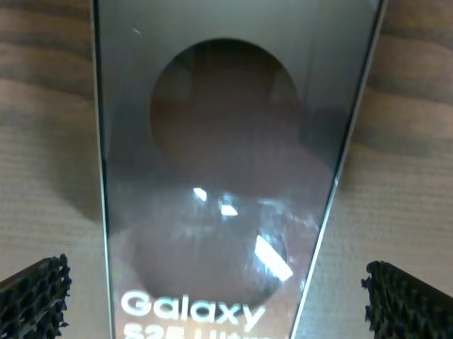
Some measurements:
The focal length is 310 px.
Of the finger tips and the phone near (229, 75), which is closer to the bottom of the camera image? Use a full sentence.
The finger tips are closer to the bottom edge than the phone near (229, 75).
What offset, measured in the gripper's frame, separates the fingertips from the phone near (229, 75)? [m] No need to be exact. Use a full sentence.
Move 0.00 m to the right, 0.06 m up and 0.02 m forward.
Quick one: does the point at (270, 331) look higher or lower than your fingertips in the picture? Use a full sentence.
In the picture, the point at (270, 331) appears lower than the fingertips.
